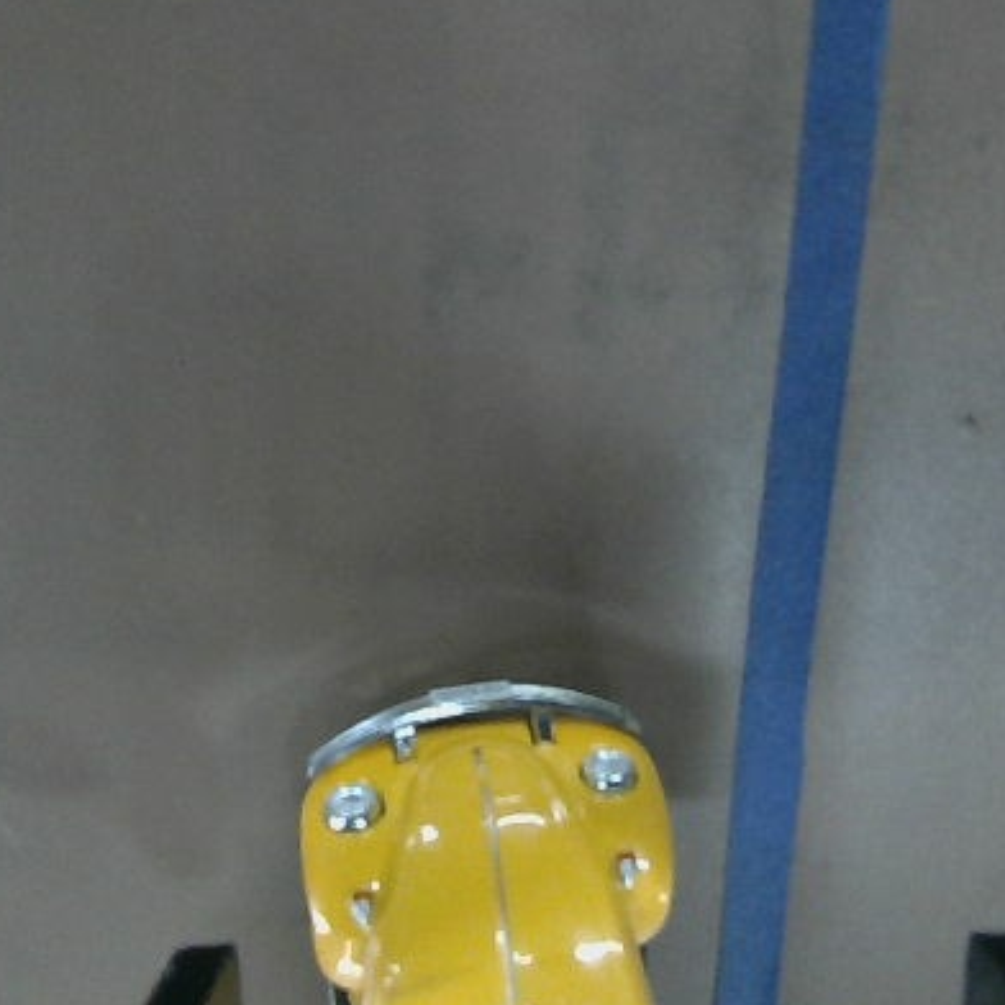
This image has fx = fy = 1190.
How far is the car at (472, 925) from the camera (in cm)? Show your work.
True size ≈ 4.6 cm
Edge pixels: (313, 938), (669, 911)
Apparent size = √((669 − 313)² + (938 − 911)²) = 357 px
Distance = focal length × true size ÷ apparent size = 1190 × 4.6 ÷ 357 = 15.3 cm
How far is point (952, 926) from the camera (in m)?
0.191
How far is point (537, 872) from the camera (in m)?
0.144
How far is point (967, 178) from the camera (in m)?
0.157
